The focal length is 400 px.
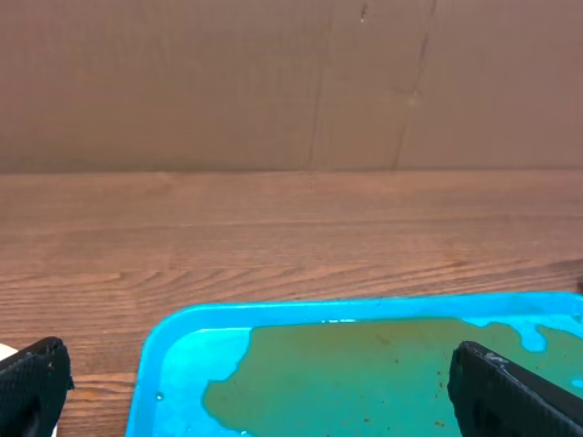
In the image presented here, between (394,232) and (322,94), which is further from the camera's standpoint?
(322,94)

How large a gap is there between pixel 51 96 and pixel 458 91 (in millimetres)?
594

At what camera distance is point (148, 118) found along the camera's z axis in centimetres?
56.0

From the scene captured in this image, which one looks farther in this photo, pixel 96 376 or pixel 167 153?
pixel 167 153

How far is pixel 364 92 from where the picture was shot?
0.590 meters

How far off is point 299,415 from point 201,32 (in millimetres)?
470

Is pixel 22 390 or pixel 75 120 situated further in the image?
pixel 75 120

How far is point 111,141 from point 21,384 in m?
0.563

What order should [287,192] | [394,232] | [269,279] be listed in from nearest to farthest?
[269,279] < [394,232] < [287,192]

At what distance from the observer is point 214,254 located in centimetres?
41.6

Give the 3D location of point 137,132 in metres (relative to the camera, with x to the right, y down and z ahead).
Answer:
(-0.229, -0.127, 0.569)

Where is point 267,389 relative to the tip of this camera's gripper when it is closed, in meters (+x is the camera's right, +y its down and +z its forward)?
(-0.008, 0.085, 0.180)

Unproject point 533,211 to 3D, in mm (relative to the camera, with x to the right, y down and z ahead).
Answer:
(329, -9, 563)

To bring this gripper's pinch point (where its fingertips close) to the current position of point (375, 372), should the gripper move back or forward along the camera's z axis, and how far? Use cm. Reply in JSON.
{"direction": "forward", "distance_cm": 20.3}

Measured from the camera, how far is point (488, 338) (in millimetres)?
340

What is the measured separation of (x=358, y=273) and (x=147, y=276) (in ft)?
0.690

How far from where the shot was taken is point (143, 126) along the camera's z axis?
22.26 inches

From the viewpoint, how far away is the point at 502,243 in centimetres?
48.4

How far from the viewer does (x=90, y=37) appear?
49.5 centimetres

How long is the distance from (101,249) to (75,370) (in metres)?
0.160

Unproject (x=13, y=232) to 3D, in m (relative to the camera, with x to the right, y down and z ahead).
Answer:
(-0.313, 0.016, 0.418)

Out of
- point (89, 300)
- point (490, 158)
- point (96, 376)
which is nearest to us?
point (96, 376)

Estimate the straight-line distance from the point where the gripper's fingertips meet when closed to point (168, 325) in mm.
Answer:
227

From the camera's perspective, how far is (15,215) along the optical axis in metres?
0.451

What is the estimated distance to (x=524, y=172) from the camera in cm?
69.0

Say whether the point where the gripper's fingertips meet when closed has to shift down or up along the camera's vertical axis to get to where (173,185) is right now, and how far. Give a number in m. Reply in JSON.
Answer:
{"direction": "up", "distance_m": 0.082}

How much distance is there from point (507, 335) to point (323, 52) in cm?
41.0
